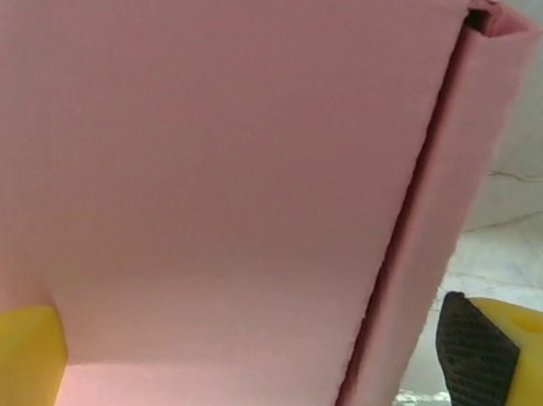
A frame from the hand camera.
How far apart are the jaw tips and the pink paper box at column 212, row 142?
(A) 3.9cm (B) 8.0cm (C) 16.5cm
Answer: (A) 3.9cm
